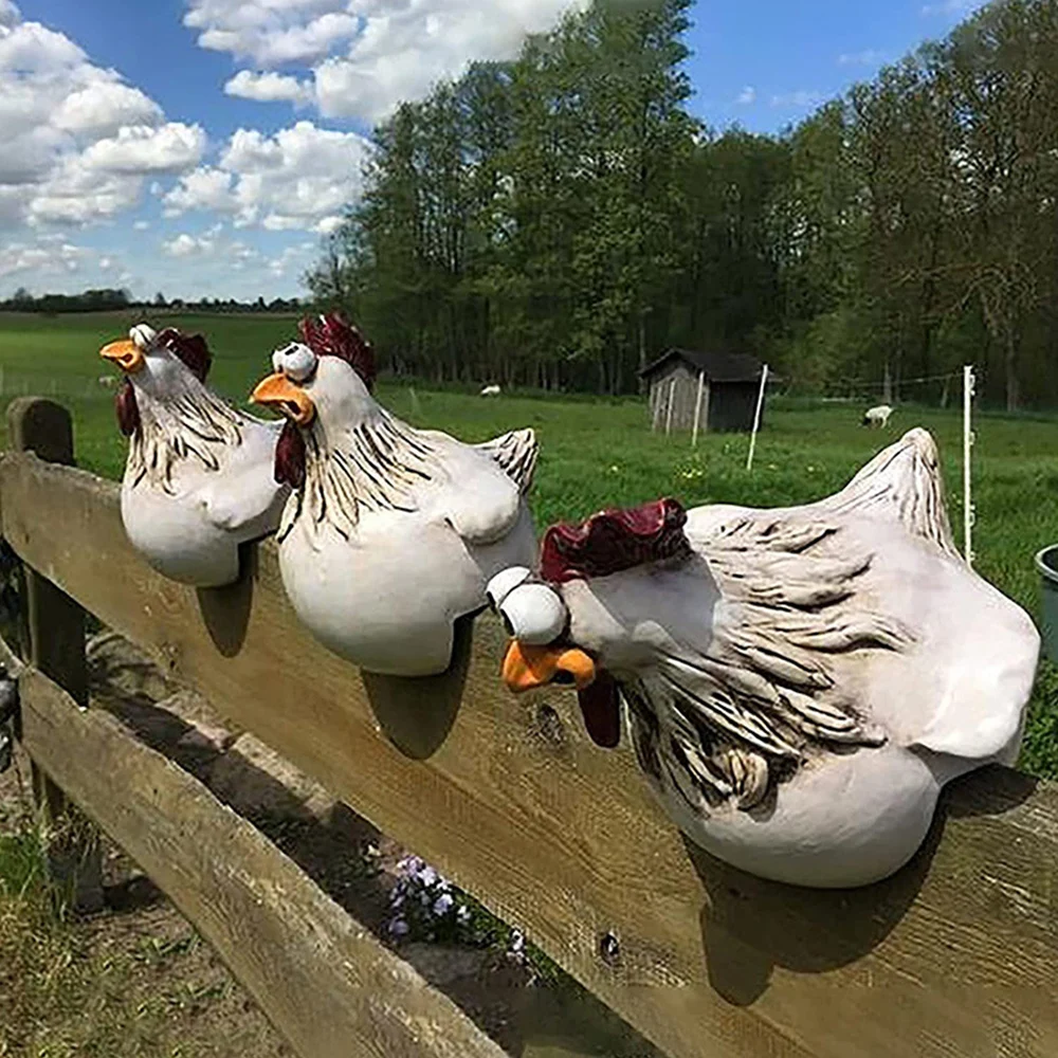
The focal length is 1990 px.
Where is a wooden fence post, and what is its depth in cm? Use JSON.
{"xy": [58, 663], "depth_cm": 454.0}
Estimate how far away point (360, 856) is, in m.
4.891
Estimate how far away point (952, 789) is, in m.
2.059
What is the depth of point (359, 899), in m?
4.701
